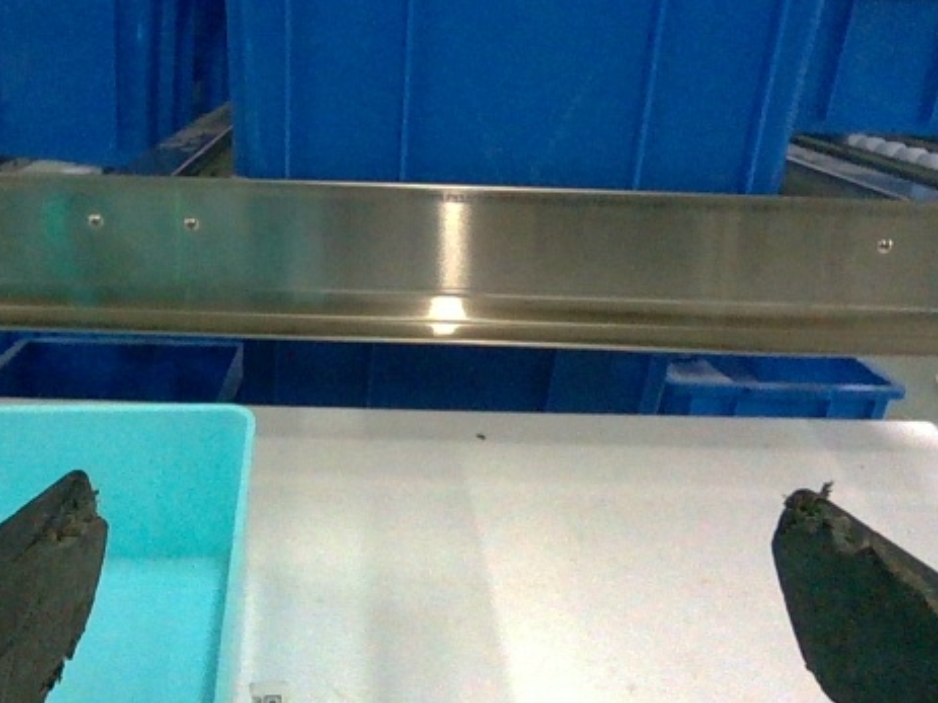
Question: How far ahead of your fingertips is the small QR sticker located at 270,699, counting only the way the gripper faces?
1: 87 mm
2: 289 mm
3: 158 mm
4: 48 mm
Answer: 3

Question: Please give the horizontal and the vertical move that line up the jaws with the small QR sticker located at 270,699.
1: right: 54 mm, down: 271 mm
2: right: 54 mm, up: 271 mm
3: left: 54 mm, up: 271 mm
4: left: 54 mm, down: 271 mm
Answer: 4

